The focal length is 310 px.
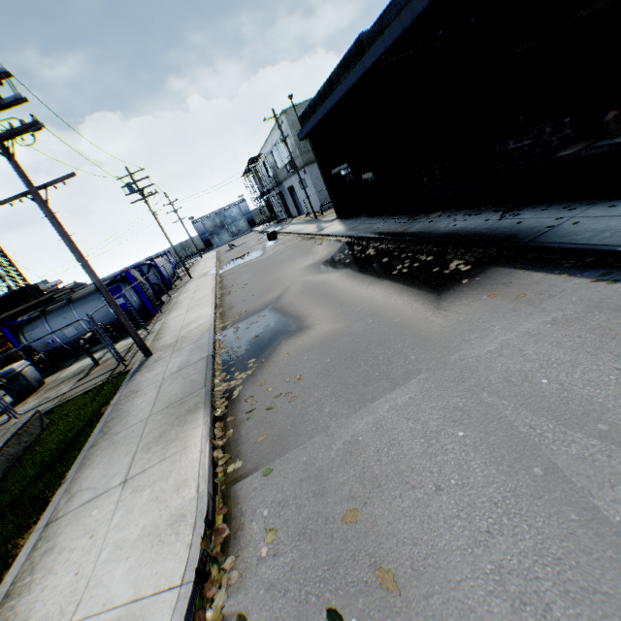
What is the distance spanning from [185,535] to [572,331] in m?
5.71

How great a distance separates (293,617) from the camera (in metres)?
2.72

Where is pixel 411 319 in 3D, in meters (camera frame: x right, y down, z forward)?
(2.09, 0.19, 6.39)

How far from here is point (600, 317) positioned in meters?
4.36

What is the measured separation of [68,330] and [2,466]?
11783mm

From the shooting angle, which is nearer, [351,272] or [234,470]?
[234,470]

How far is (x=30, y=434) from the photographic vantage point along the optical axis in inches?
330

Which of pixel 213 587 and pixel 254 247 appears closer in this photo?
pixel 213 587

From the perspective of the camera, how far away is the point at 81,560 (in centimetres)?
400

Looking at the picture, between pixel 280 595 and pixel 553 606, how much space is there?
2.19 metres

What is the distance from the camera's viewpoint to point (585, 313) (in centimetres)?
454

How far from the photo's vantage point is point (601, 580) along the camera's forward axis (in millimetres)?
2184

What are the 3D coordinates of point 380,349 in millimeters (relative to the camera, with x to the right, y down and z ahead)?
(1330, 743, 5871)

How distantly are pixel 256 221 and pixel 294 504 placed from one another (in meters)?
65.2

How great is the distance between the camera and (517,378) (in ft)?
13.1

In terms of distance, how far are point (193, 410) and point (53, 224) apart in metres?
7.72

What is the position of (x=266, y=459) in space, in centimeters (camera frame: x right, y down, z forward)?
(-65, 218, 454)

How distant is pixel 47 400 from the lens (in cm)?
1145

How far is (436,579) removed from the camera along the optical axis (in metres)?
2.55

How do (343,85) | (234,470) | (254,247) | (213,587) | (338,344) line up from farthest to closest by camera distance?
(254,247)
(343,85)
(338,344)
(234,470)
(213,587)

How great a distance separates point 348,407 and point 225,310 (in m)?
9.61

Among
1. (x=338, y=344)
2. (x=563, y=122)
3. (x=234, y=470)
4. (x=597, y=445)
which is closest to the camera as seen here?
(x=597, y=445)

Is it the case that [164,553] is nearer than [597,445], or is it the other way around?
[597,445]
